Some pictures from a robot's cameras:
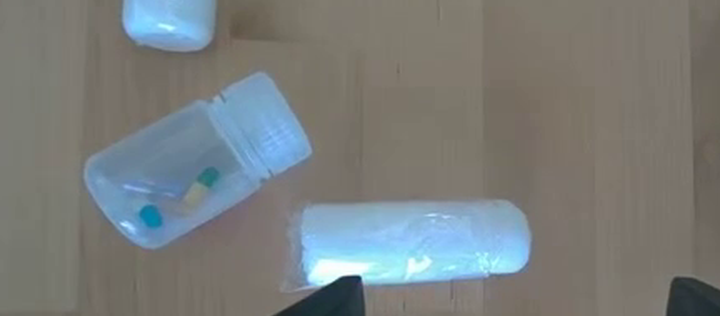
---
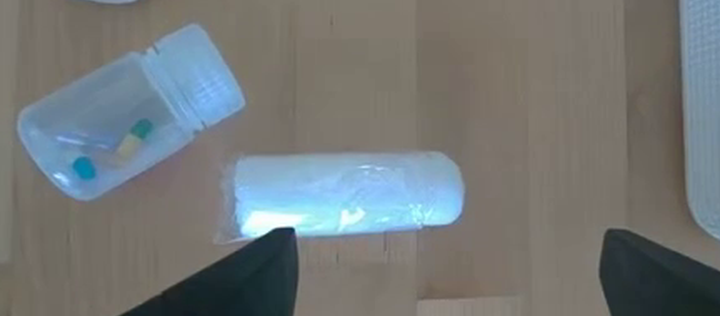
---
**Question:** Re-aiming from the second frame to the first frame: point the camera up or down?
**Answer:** Up

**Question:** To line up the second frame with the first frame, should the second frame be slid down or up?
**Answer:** Down

